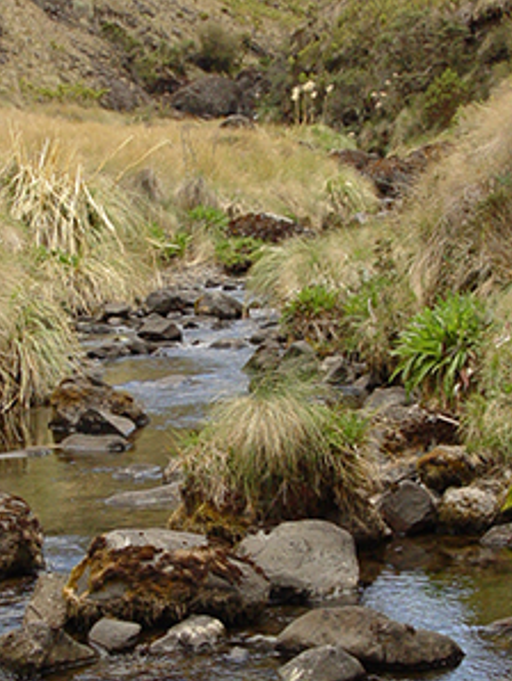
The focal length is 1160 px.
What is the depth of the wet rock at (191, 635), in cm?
510.5
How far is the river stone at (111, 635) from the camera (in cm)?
510.5
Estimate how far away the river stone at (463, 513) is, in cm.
658.6
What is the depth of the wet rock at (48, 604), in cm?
534.4
